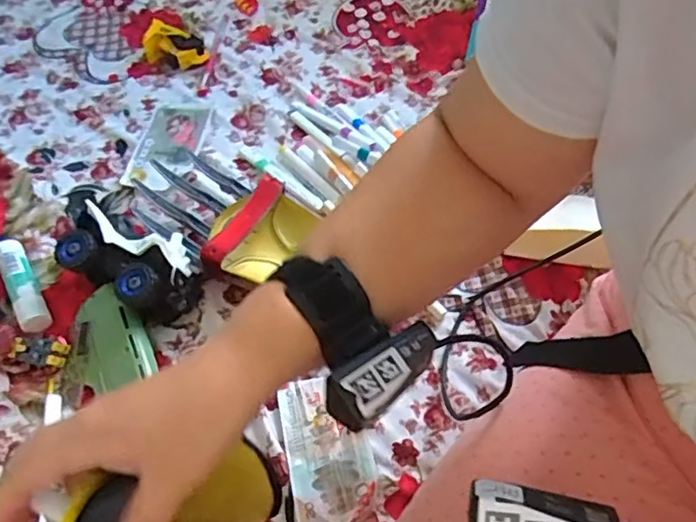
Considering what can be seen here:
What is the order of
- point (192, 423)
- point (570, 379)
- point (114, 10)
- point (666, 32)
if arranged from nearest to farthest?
point (666, 32), point (192, 423), point (570, 379), point (114, 10)

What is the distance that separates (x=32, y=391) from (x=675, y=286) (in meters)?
0.508

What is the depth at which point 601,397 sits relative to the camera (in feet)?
1.277

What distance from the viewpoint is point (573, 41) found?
259 millimetres

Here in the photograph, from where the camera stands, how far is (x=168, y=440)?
0.961 feet

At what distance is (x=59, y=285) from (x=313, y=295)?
367mm

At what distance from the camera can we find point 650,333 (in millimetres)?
288

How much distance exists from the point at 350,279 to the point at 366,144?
0.341 meters

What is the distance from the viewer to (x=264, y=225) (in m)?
0.572

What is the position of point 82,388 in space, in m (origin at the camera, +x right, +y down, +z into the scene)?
(-0.224, 0.109, 0.534)

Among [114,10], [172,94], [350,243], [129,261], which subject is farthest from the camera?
[114,10]

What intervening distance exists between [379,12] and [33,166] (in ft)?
1.525

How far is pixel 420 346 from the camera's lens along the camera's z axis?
34.0 centimetres

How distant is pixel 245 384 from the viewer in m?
0.315

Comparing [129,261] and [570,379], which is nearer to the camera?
[570,379]

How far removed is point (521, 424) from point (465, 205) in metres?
0.151

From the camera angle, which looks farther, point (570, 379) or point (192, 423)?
point (570, 379)

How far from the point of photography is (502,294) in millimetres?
579

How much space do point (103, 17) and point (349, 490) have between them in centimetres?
68.9

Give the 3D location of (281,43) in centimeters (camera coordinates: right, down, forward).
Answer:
(-8.1, -27.0, 78.8)

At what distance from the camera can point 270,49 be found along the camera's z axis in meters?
0.774

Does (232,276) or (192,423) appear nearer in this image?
(192,423)

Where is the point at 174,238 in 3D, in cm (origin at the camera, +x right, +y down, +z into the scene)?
(-15.4, -1.9, 56.4)
